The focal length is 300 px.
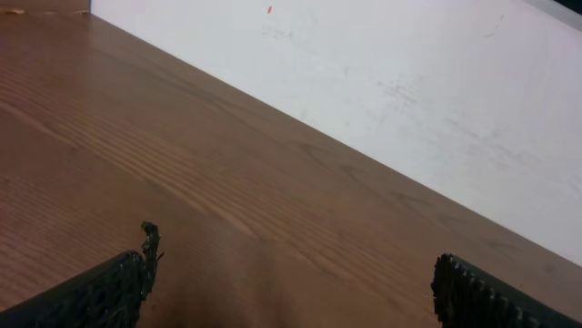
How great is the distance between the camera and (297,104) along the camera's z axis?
0.61m

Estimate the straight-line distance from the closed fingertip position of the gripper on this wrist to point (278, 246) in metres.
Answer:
0.24

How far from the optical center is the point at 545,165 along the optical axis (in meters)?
0.58

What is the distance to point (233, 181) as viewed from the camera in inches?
14.94

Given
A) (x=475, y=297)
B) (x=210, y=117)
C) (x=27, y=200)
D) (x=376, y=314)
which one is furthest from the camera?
(x=210, y=117)

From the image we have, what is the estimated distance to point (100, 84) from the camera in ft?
1.39

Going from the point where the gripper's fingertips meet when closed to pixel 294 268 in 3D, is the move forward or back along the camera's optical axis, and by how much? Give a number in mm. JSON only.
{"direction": "forward", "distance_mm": 215}

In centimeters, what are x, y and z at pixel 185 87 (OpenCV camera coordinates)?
(-19.3, -13.9, 52.9)

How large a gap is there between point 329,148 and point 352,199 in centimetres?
14.3

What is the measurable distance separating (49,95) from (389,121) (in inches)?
21.51

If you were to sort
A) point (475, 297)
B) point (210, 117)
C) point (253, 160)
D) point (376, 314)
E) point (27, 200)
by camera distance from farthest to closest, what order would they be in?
point (210, 117) → point (253, 160) → point (376, 314) → point (27, 200) → point (475, 297)

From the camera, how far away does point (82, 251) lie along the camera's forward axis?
0.23 meters

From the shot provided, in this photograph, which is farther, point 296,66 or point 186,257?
point 296,66

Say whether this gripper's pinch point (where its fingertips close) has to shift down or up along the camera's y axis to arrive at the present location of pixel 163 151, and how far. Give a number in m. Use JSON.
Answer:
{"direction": "up", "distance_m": 0.050}

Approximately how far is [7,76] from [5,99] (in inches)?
2.21

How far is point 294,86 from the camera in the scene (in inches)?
23.48

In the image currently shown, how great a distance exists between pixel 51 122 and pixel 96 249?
18.2 centimetres

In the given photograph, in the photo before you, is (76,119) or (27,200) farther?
(76,119)

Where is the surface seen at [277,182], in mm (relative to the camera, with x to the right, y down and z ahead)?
(-22, 26, 418)

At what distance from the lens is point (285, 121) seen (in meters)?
0.59

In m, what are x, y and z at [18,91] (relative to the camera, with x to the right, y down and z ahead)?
(-0.322, -0.085, 0.342)

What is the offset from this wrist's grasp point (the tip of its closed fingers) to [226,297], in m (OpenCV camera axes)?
(-0.056, 0.081, 0.159)

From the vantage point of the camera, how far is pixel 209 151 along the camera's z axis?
1.342 ft

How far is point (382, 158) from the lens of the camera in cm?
63.1

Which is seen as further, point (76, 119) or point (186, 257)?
point (76, 119)

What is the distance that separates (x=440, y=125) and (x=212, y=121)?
1.417 ft

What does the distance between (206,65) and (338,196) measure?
388 mm
